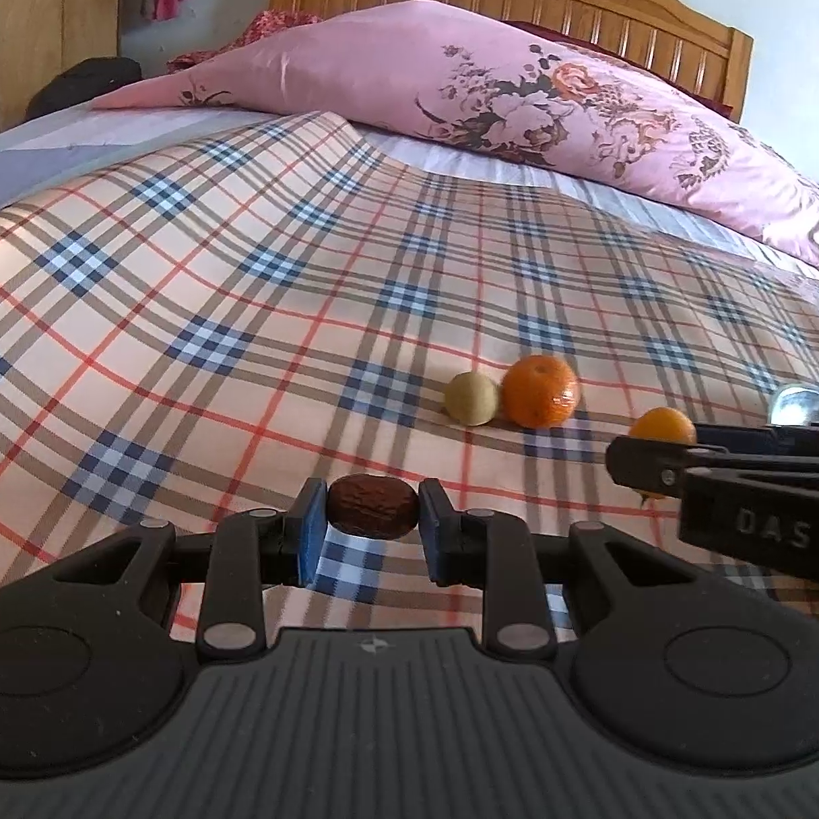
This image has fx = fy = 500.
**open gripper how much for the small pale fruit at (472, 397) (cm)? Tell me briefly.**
About 2.8 centimetres, judging by the image.

